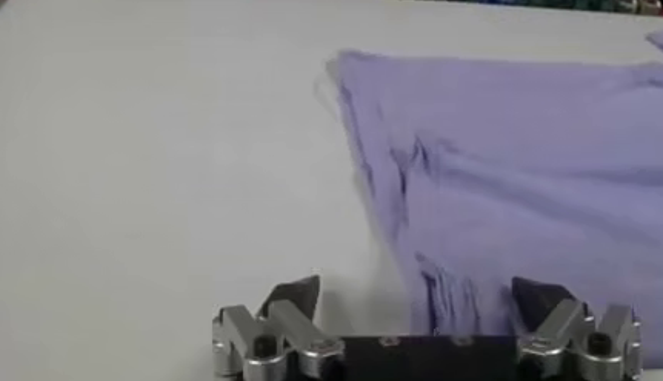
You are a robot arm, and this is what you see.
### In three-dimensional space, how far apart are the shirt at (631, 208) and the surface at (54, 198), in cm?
They're about 32.8 cm apart.

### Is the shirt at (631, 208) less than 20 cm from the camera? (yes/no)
no

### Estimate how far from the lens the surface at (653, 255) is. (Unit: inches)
It's about 10.3 in away.

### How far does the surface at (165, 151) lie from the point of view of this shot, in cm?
Roughly 31.8 cm.

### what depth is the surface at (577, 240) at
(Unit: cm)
It's roughly 26.9 cm from the lens.

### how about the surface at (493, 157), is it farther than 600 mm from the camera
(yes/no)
no

